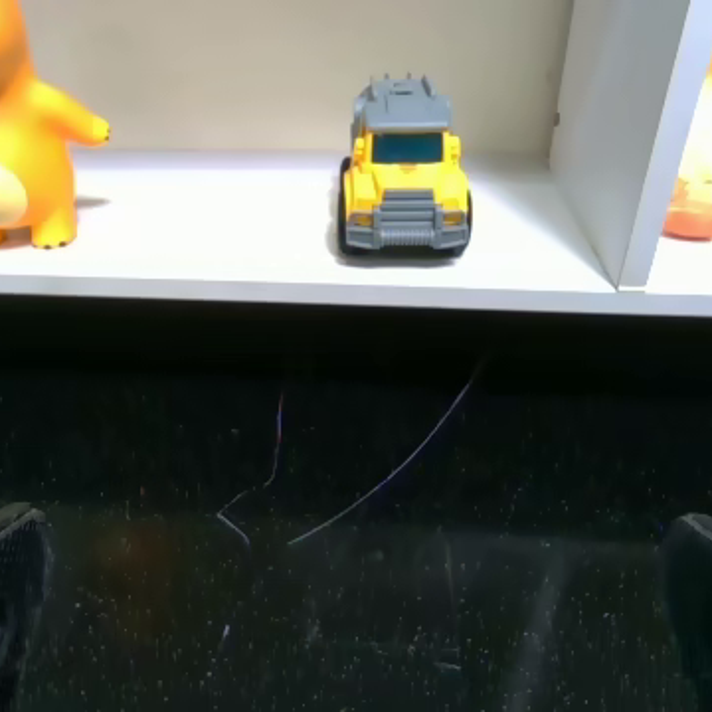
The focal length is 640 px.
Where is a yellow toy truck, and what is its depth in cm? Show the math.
Location: (402, 186)
Edge pixels: (344, 165), (460, 167)
Apparent size = sqrt((460 - 344)**2 + (167 - 165)**2) = 116 px
Physical size ~ 5.4 cm
Depth = focal length * physical size / apparent size = 640 * 5.4 / 116 = 29.8 cm
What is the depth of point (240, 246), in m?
0.328
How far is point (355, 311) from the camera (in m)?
0.471
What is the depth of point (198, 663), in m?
0.244
